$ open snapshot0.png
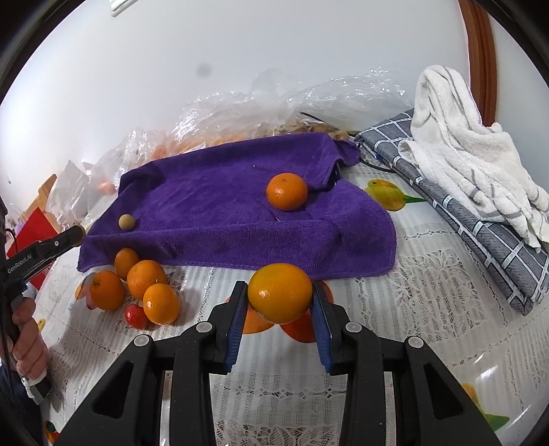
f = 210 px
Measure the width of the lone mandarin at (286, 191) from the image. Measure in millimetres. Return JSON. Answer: {"result_mm": 42}
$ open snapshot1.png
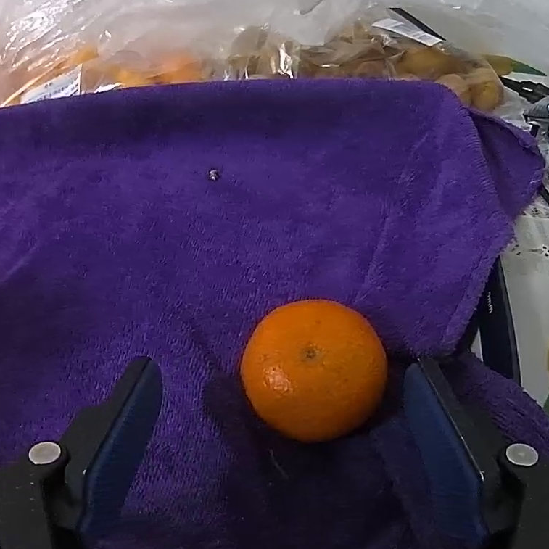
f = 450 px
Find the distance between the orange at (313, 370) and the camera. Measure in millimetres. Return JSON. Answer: {"result_mm": 112}
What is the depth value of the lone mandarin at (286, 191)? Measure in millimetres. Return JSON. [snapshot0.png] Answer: {"result_mm": 198}
